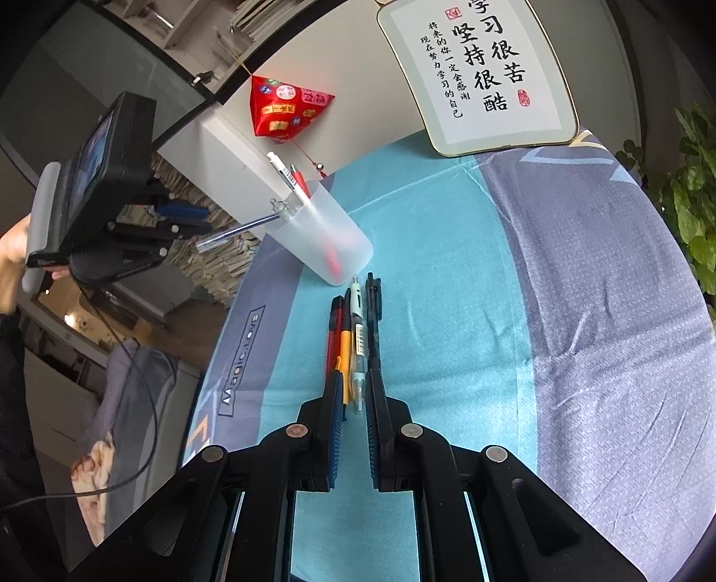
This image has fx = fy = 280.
Suppose a cable pulls the red fabric ornament and the frosted cup toward the lens at the same speed. Does the frosted cup arrive first? Answer: yes
Viewing this photo on a small screen that starts at the top and scrolls down, which of the red fabric ornament or the frosted cup comes into view first? Answer: the red fabric ornament
Of the frosted cup and the red fabric ornament, is the frosted cup the one that isn't nearer the camera? Answer: no
To crop the red fabric ornament out of the photo while keeping the frosted cup, which edge should you trim from: top or bottom? Answer: top
